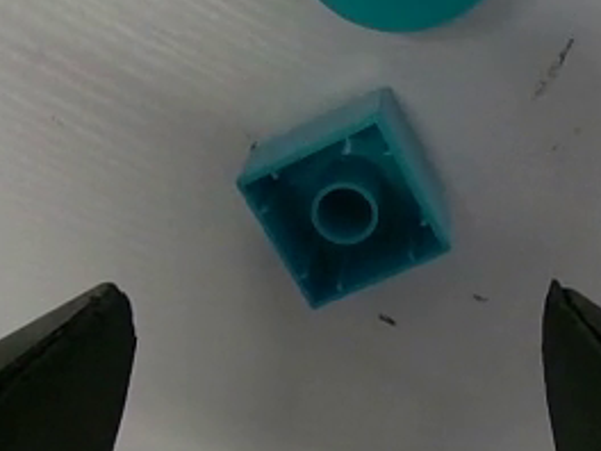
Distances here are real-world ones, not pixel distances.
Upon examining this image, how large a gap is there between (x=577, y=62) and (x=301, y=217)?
0.07 metres

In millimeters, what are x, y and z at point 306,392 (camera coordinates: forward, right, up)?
(221, 2, -41)

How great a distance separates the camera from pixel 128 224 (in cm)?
20.8

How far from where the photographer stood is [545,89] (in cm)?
18.2

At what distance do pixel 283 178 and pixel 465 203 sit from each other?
0.04 m

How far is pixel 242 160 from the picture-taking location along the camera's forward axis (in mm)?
198

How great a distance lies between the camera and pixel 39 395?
0.11m

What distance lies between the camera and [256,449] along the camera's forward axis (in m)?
0.23

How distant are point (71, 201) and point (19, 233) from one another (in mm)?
16

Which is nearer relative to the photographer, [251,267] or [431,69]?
[431,69]

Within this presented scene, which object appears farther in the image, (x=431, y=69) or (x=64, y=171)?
(x=64, y=171)

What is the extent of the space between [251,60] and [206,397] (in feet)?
0.29

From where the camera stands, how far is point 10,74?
7.73 inches

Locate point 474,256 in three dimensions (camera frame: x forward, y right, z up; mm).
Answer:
(200, 40, -7)

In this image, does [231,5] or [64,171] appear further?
[64,171]

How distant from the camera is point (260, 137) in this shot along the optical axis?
0.640 ft

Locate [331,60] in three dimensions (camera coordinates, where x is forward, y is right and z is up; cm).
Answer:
(18.5, 0.7, 3.4)

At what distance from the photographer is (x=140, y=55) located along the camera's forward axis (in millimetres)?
191

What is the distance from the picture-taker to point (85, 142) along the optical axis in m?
0.20

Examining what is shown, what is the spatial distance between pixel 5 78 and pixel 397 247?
0.09 metres
